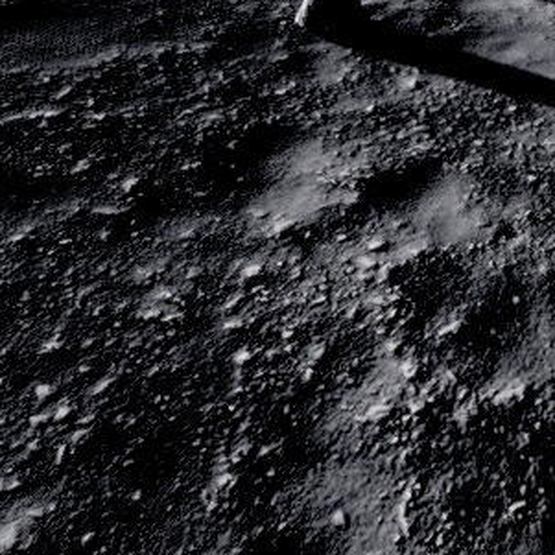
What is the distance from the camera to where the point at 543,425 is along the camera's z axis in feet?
7.59

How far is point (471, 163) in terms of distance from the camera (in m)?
3.70

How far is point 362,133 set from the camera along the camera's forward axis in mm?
4050

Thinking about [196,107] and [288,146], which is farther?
[196,107]

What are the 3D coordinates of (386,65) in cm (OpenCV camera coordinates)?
(95, -185, 487)

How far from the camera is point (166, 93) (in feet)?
14.9

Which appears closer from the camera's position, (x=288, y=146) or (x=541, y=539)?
(x=541, y=539)

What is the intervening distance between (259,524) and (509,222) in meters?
2.08

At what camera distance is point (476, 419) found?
237 cm

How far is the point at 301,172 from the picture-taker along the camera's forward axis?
12.3 ft

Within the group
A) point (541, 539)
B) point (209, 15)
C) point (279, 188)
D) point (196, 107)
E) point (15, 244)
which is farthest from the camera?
point (209, 15)

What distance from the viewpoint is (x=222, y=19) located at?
5702 millimetres

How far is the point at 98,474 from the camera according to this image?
7.82ft

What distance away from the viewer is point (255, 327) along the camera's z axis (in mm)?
2845

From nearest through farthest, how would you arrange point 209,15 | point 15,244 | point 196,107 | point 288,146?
point 15,244 → point 288,146 → point 196,107 → point 209,15

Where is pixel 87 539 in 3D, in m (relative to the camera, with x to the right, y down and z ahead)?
(-0.59, 0.84, 2.22)

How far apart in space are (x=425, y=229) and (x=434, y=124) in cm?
123

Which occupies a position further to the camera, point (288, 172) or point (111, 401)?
point (288, 172)

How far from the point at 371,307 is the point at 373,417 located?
1.97ft

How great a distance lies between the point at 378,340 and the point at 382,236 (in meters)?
0.73

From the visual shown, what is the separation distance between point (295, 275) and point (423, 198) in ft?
3.24

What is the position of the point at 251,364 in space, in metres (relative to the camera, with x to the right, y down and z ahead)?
(-0.09, 0.36, 2.70)

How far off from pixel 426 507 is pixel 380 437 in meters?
0.31
